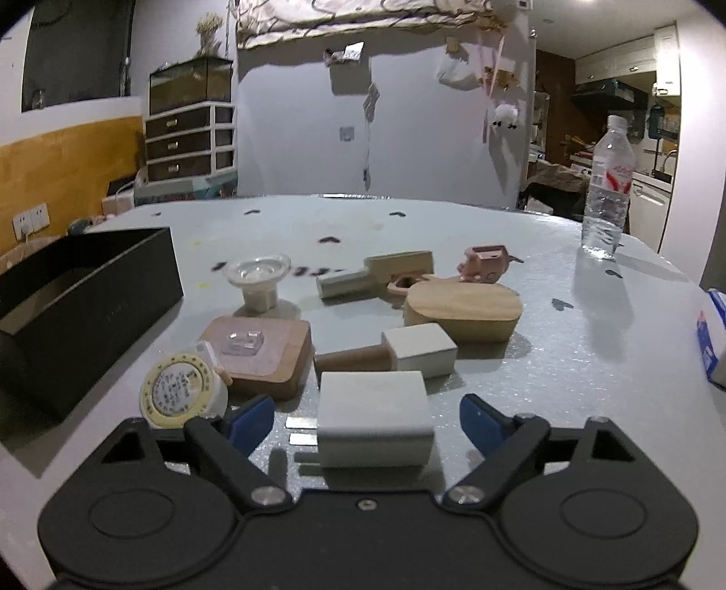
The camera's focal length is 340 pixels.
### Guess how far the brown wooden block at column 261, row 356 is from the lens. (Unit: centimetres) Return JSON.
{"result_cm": 19.6}

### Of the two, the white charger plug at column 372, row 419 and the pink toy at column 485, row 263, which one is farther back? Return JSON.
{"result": "pink toy"}

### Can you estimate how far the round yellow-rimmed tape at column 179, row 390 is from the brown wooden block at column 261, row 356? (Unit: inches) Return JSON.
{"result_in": 2.2}

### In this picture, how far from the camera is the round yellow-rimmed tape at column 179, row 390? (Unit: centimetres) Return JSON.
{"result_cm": 15.5}

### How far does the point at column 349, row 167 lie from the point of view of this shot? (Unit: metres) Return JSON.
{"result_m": 1.211}

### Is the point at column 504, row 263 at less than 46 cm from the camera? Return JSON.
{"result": true}

